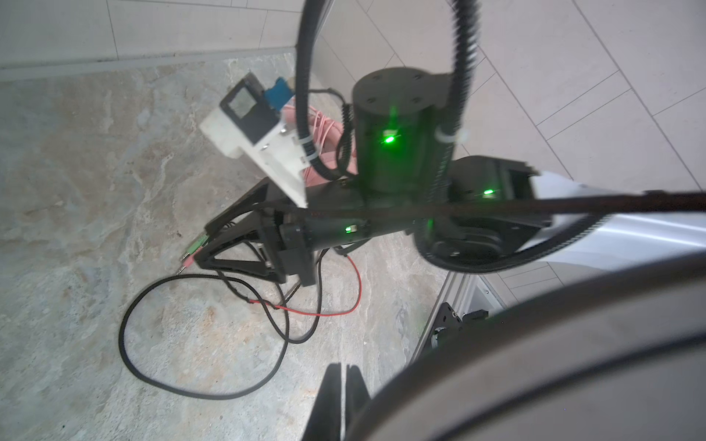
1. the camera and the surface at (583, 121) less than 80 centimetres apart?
Yes.
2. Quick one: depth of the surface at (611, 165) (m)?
0.495 metres.
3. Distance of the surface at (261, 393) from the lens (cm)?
34.5 centimetres.
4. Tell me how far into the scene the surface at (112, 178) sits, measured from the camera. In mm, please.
343 millimetres.
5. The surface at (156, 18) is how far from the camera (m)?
0.423 metres.
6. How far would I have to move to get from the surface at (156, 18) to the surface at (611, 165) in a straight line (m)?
0.888 metres.
